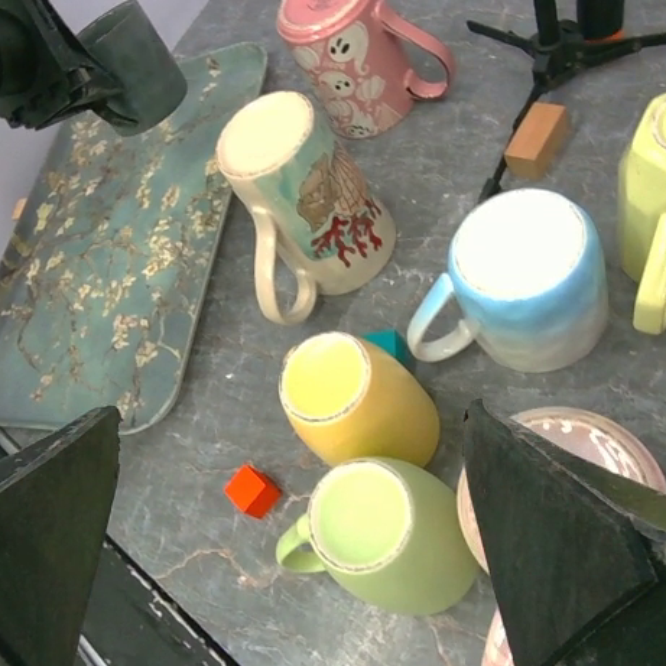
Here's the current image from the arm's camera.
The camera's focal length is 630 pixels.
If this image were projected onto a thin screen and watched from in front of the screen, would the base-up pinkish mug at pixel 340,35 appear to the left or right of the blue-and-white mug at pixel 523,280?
left
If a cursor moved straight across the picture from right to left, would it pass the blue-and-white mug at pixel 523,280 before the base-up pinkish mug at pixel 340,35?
yes
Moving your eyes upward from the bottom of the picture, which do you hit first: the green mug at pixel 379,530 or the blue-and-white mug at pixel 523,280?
the green mug
